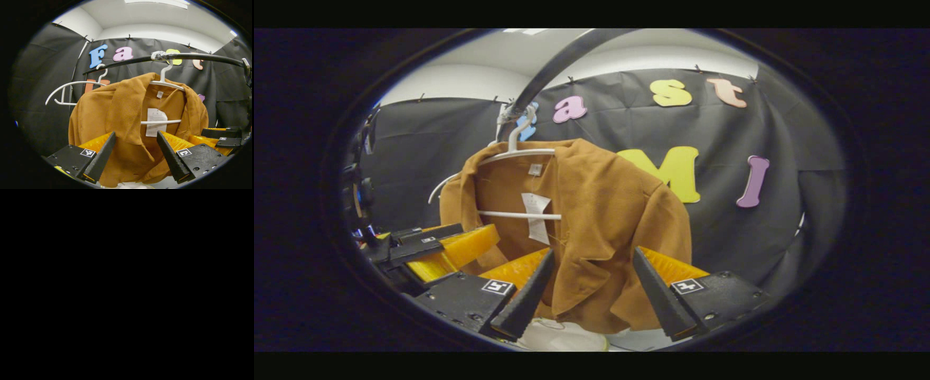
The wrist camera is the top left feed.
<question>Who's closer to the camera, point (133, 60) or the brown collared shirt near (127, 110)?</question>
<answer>The brown collared shirt near (127, 110).</answer>
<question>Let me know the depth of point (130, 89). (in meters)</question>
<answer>Around 0.141 meters.</answer>
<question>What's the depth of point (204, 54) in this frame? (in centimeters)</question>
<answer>Around 9.9 centimeters.</answer>
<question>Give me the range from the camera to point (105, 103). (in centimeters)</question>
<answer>Around 14.8 centimeters.</answer>
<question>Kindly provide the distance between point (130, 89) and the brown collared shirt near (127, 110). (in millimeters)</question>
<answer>Around 39 millimeters.</answer>
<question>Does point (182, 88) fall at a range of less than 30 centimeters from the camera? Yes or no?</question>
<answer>Yes.</answer>
